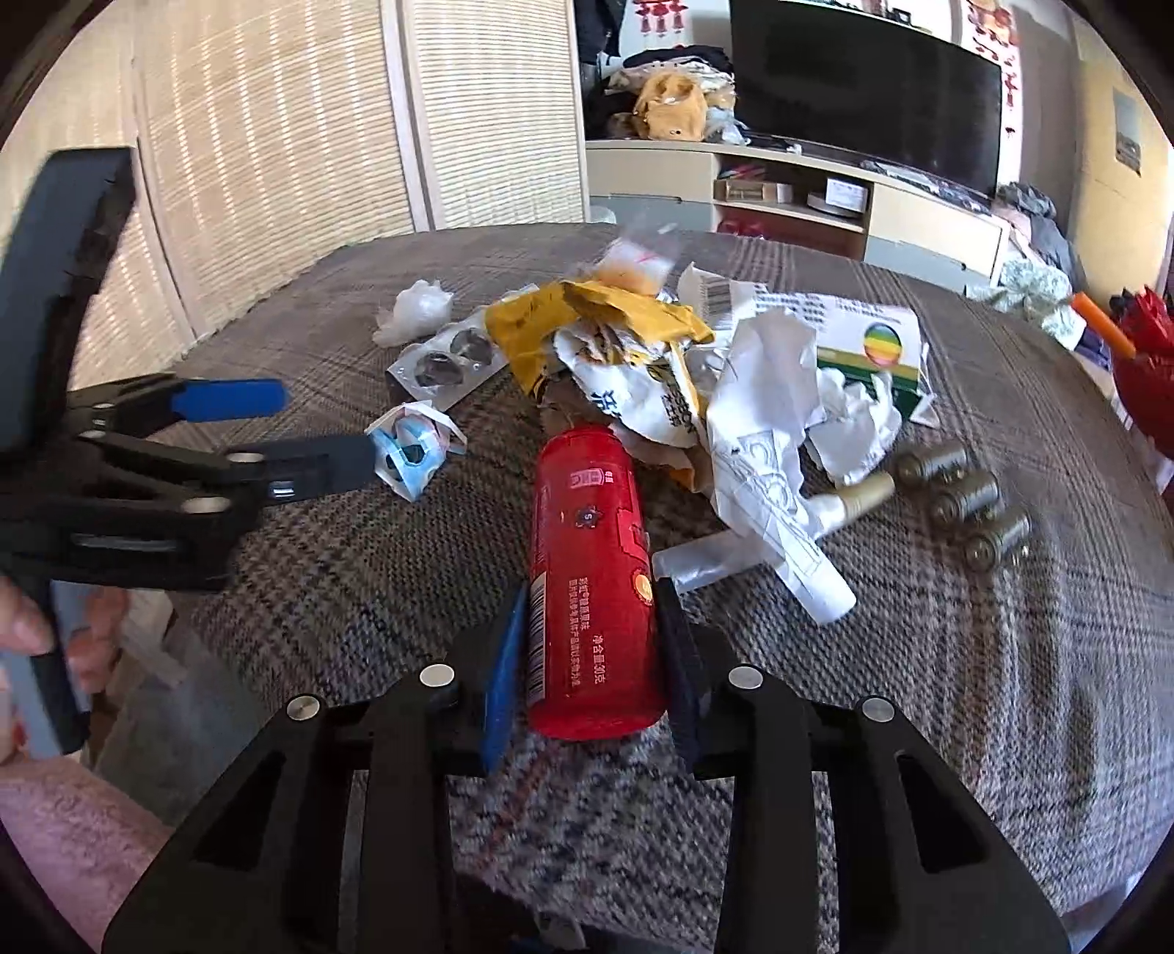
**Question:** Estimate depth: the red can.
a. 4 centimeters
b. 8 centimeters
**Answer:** b. 8 centimeters

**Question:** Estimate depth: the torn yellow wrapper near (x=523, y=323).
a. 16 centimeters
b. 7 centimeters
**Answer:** a. 16 centimeters

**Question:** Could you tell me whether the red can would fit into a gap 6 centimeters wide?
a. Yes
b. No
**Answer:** a. Yes

